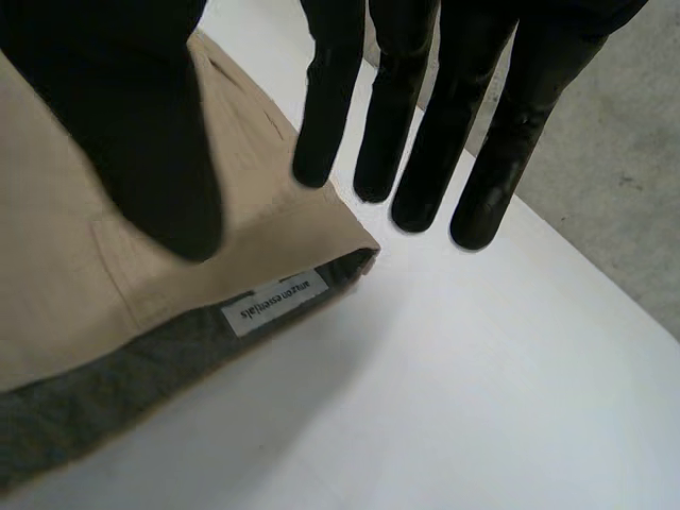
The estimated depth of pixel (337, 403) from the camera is 21 centimeters.
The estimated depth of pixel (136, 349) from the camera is 18 centimeters.
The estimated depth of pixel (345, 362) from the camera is 23 centimeters.
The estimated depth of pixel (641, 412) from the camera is 37 centimeters.
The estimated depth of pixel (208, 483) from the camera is 16 centimeters.
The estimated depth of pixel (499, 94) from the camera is 58 centimeters.
